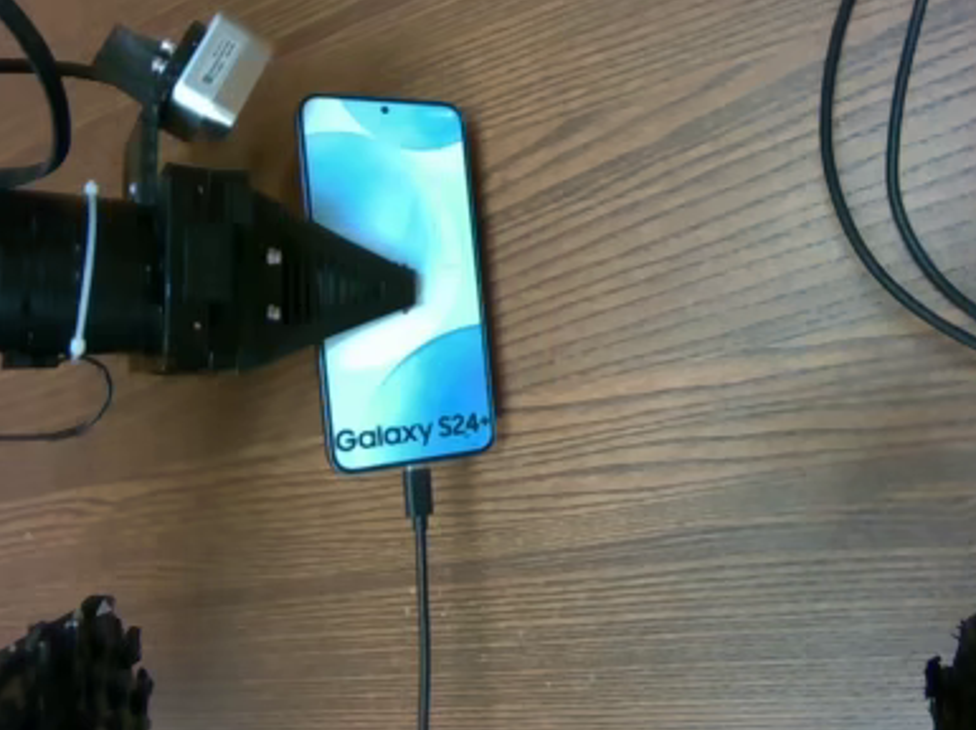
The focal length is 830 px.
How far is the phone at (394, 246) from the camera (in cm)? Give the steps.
Real span ≈ 15.7 cm
Edges: (381, 98), (414, 462)
Apparent span = √((414 − 381)² + (462 − 98)²) = 365 px
Distance = focal length × real span / apparent span = 830 × 15.7 / 365 = 35.7 cm
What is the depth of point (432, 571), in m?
0.406
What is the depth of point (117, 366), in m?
0.480
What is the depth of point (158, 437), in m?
0.469
